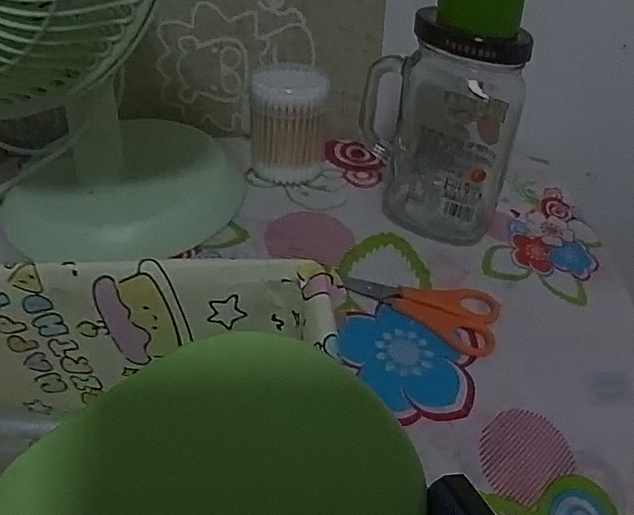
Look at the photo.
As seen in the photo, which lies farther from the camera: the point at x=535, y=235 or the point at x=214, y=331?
point at x=535, y=235
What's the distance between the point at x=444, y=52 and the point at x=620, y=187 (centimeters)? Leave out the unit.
33.9
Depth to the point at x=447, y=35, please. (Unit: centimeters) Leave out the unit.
29.9
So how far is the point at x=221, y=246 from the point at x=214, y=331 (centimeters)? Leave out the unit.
15.6
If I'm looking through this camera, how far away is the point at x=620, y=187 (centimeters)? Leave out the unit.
53.7
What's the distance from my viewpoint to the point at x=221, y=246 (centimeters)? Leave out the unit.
35.3
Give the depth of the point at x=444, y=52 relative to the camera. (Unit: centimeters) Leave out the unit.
30.6
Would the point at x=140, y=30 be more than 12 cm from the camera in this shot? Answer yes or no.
yes
